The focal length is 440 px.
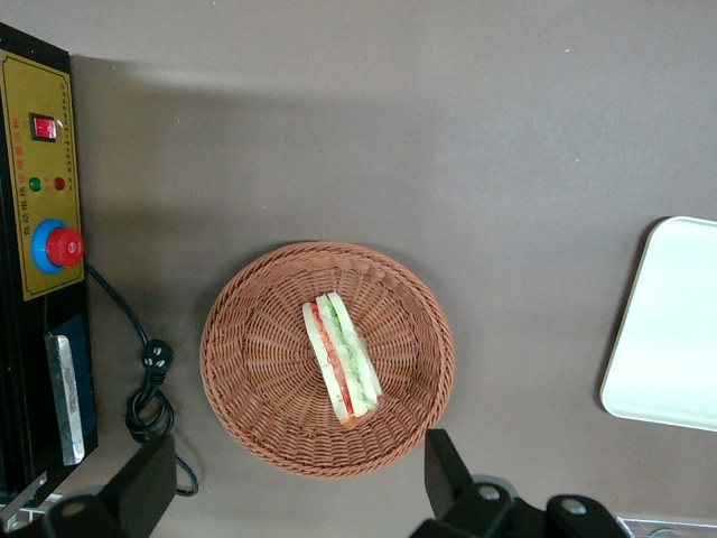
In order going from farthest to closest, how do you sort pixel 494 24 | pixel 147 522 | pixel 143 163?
pixel 143 163, pixel 494 24, pixel 147 522

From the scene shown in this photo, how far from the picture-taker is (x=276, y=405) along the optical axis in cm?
55.4

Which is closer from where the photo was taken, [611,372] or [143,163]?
[143,163]

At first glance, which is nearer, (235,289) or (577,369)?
(235,289)

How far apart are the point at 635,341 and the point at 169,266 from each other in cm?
59.0

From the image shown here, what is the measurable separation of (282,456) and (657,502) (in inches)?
20.43

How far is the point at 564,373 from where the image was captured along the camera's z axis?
0.559 m

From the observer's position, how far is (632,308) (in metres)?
0.538

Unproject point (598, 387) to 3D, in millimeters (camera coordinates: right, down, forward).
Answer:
(310, 147, 563)

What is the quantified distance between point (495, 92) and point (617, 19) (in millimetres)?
148

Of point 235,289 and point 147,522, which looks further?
point 235,289

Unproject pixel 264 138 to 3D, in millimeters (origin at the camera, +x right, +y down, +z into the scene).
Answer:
(-111, -156, 499)

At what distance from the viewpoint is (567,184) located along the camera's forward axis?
0.509 meters

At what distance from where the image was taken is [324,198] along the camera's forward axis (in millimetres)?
513

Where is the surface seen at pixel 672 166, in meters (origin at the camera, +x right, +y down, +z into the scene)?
(0.364, -0.126, 0.505)

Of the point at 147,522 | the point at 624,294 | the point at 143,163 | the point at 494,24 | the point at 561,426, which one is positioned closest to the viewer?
the point at 147,522

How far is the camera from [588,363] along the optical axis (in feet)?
1.826

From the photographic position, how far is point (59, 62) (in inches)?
18.04

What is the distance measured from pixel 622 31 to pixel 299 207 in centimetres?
40.7

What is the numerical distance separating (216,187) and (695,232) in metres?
0.574

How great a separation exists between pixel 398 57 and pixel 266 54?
5.78 inches

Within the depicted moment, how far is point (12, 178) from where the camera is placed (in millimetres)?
396

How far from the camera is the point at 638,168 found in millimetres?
505
